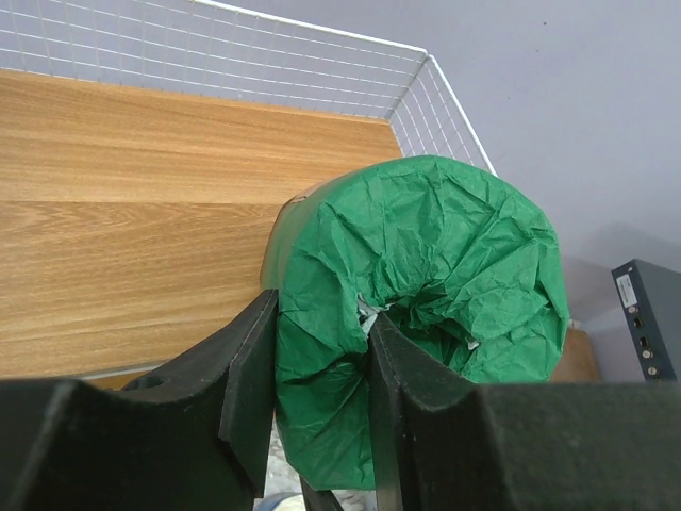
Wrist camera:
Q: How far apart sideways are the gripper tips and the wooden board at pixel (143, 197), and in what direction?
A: 112 mm left
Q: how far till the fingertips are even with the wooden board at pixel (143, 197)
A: 104 mm
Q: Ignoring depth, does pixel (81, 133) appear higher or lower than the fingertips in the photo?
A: higher
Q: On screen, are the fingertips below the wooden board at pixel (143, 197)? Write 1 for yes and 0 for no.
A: 1
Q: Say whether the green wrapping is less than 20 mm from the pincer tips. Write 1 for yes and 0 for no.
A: 0
